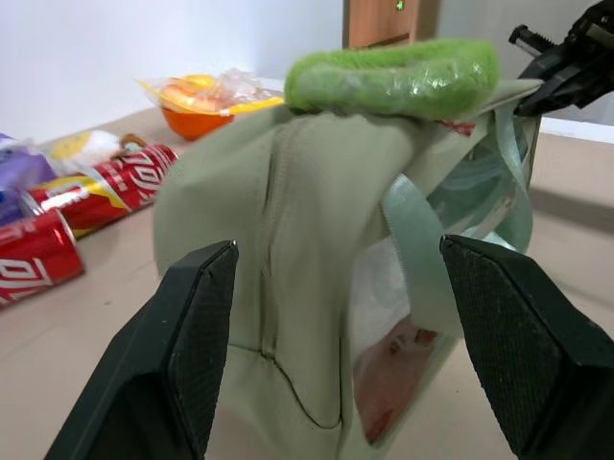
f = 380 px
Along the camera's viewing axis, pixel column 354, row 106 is 129 mm out.
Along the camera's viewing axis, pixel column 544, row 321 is 62 mm out.
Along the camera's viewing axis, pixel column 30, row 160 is 325 mm out.
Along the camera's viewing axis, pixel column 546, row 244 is 328 mm out.
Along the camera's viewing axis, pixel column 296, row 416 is 137 mm out.
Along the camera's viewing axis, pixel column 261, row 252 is 123 mm out.
